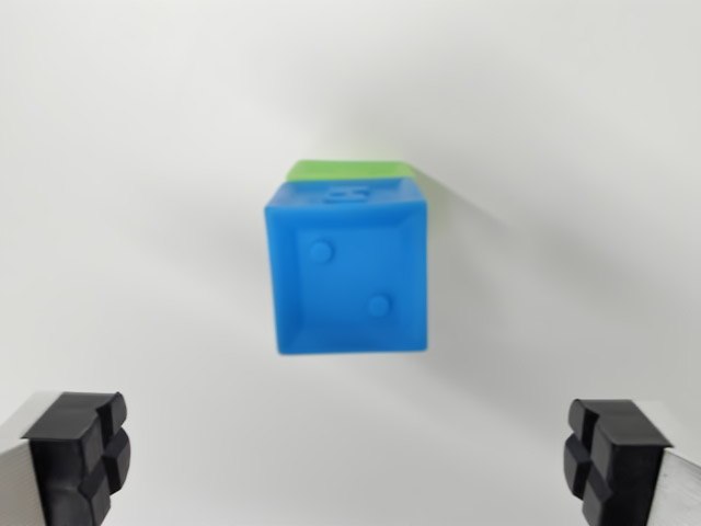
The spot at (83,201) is 0 inches above the table.
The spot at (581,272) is 0 inches above the table.
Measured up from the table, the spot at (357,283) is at 5 inches.
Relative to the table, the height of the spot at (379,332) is 5 inches.
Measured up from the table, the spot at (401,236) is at 5 inches.
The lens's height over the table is 12 inches.
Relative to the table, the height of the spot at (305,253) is 5 inches.
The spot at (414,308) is 5 inches above the table.
